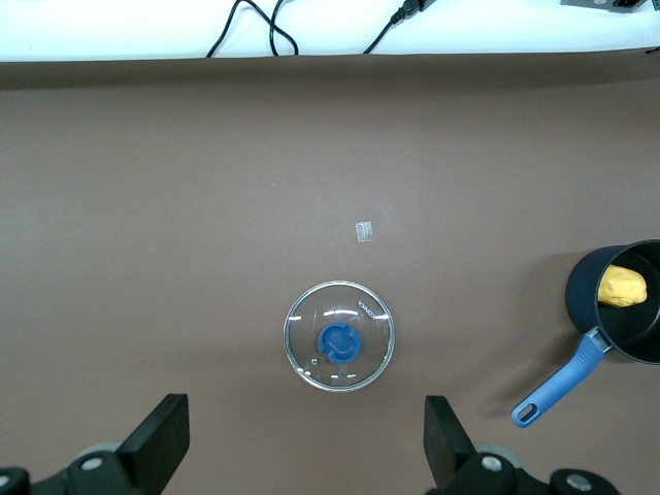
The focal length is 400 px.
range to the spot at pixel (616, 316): 62.0 cm
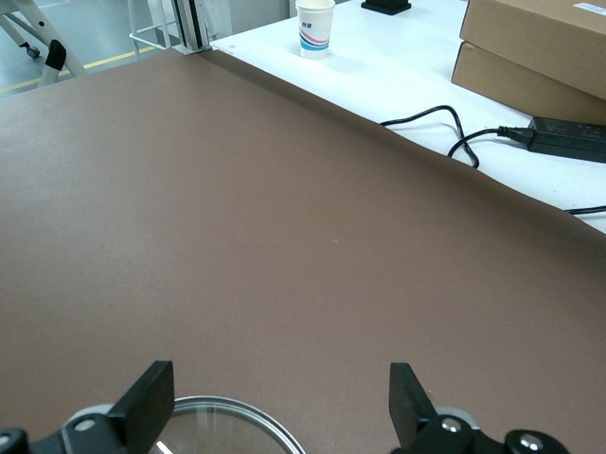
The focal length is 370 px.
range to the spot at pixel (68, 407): 25.5 cm
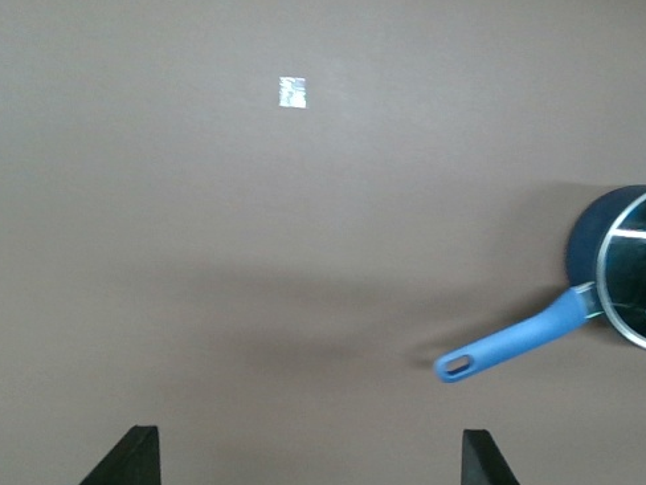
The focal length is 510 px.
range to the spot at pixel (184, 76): 55.6 cm
